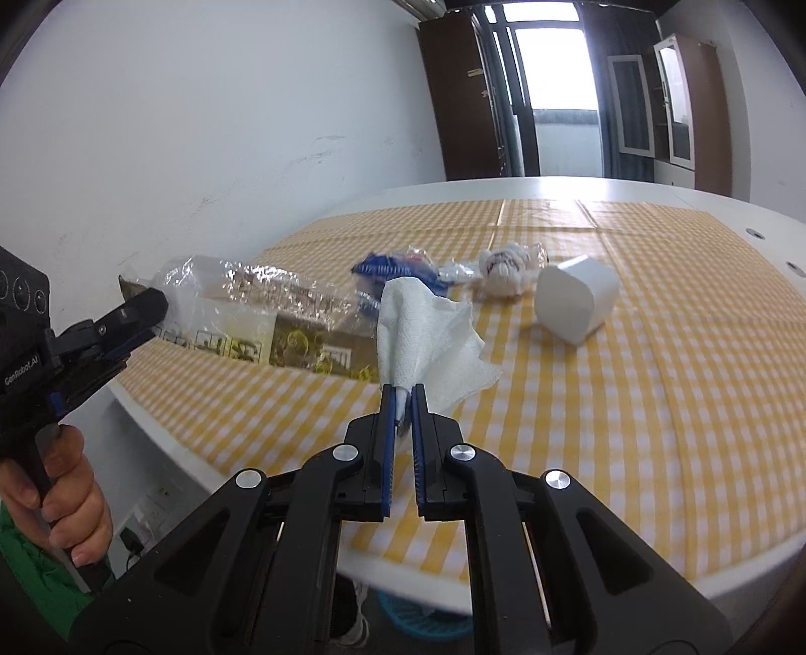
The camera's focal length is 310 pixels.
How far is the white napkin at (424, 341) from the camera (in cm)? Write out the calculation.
Real size ≈ 6.6 cm
Edges: (396, 278), (453, 404)
Size in pixels = √((453 − 396)² + (404 − 278)²) = 138 px
Depth = focal length × real size ÷ size in pixels = 310 × 6.6 ÷ 138 = 14.8 cm
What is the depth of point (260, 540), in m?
0.05
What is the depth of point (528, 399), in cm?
20.9
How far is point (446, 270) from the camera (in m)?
0.39
